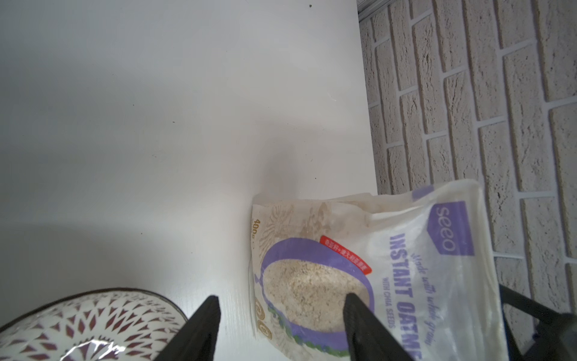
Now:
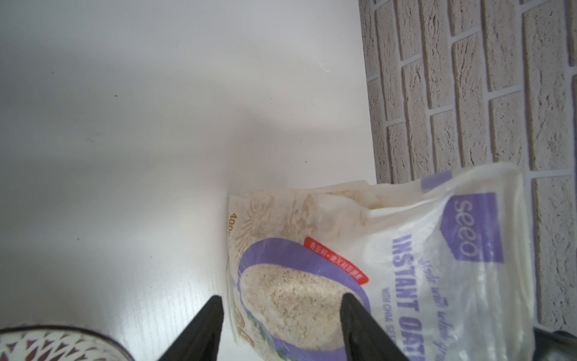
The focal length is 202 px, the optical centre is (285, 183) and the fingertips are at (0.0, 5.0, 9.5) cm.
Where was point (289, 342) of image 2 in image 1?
[305, 326]
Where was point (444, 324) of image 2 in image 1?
[433, 306]
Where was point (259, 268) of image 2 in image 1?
[281, 263]
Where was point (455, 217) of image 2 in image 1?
[437, 220]
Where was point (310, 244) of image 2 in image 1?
[325, 241]
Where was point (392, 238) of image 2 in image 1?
[389, 236]
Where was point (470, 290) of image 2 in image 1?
[452, 278]
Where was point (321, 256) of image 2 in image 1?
[333, 250]
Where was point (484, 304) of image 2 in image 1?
[462, 290]
